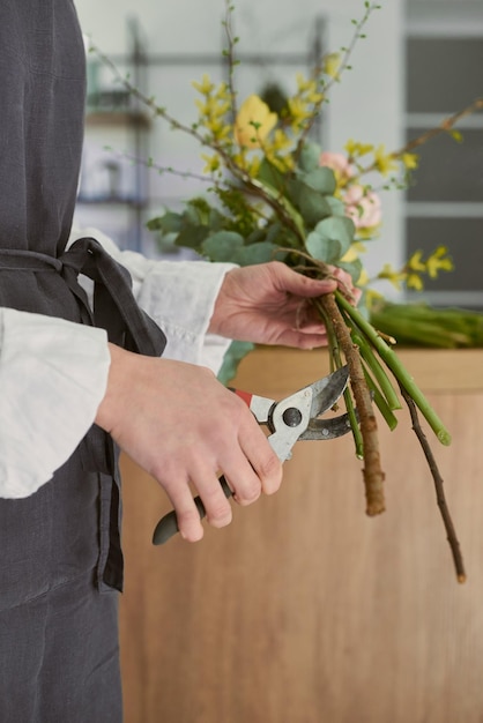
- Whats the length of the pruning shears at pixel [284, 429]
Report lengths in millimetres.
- Somewhere around 202 millimetres.
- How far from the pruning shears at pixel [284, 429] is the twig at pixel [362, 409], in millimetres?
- About 119 millimetres.
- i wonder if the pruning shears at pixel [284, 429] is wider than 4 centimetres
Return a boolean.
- True
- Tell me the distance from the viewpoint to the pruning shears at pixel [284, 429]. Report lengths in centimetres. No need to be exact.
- About 102 centimetres.
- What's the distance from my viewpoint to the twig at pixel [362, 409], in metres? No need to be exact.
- The camera is 0.92 metres from the twig at pixel [362, 409].
